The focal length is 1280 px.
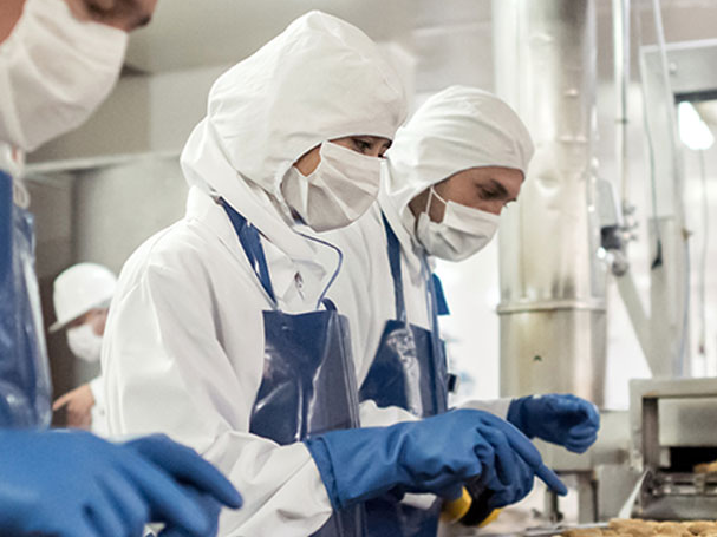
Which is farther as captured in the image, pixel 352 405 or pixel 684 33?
pixel 684 33

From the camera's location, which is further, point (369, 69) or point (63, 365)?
point (63, 365)

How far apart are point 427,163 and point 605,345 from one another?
3.33 feet

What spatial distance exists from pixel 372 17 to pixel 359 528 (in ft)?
12.4

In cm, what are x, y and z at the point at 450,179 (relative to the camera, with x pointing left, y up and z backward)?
(-19, 19, -269)

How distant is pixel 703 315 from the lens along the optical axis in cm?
568

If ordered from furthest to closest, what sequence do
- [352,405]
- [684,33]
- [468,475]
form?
[684,33], [352,405], [468,475]

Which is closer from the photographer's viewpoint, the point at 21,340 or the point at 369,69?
the point at 21,340

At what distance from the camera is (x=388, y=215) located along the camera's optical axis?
8.75 ft

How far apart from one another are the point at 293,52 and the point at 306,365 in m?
0.52

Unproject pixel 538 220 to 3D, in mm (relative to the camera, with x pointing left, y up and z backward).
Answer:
(-466, 125, -3299)

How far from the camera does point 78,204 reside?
5.69m

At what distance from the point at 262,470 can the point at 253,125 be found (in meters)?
0.64

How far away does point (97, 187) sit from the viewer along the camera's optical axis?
5642mm

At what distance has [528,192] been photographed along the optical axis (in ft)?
10.8

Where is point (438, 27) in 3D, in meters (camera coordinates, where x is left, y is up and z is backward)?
(-0.36, 1.08, -5.70)

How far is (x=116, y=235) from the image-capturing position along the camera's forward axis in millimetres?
5593

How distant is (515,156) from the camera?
2722mm

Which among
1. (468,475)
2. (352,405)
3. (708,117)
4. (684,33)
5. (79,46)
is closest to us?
(79,46)

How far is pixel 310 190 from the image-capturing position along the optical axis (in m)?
2.14

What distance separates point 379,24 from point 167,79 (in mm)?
1181

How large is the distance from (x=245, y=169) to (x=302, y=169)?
98 mm

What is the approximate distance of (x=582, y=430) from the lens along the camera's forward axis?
257 cm
